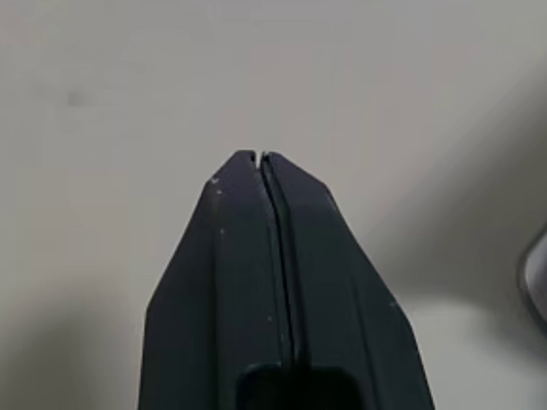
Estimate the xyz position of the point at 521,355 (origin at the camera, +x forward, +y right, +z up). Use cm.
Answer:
(16.7, 5.1, -3.1)

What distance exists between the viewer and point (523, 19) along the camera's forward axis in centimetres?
23.0

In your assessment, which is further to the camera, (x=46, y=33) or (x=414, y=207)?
(x=46, y=33)

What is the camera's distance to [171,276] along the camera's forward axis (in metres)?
0.100

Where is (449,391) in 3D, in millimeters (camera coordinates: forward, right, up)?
(161, 35, -38)

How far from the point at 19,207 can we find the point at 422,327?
0.099 meters

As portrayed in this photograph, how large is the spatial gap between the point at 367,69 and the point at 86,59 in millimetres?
81

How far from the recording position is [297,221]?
0.344 ft

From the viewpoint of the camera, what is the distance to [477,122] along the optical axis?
0.205 m

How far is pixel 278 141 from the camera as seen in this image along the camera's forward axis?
0.198 m

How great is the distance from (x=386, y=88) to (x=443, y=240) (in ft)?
0.164

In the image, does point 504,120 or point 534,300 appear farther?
point 504,120

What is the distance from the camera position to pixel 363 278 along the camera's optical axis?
98 millimetres

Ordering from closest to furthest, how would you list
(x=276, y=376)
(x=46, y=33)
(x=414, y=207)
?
1. (x=276, y=376)
2. (x=414, y=207)
3. (x=46, y=33)

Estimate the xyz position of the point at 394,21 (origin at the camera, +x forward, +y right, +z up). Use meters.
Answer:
(0.227, 0.036, 0.055)

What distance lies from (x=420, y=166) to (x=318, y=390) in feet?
0.389

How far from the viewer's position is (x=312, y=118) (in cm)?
20.3

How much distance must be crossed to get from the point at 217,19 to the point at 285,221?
133mm

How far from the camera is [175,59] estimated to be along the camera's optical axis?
21.3 cm

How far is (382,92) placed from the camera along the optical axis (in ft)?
0.687

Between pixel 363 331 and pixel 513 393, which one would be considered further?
pixel 513 393

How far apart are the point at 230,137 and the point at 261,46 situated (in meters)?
0.036

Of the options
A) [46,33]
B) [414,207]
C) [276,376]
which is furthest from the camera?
[46,33]
